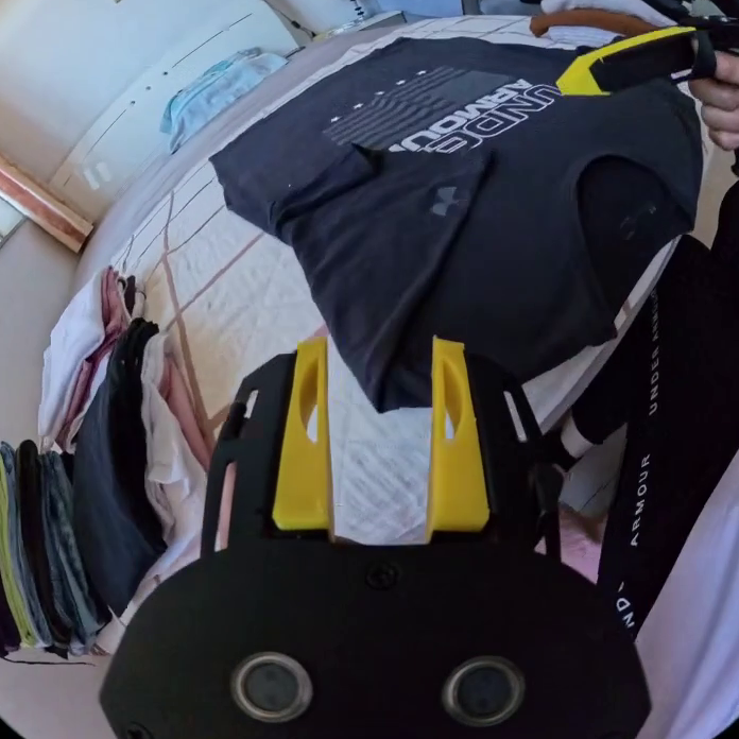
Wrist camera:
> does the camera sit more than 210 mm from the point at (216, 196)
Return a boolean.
True
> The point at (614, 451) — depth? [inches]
Approximately 22.2 in
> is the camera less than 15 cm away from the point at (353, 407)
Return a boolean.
False
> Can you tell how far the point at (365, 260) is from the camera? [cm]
Approximately 24.0 cm
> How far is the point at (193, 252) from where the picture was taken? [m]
Approximately 0.414 m
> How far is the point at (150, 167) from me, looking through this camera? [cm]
Approximately 121.8 cm
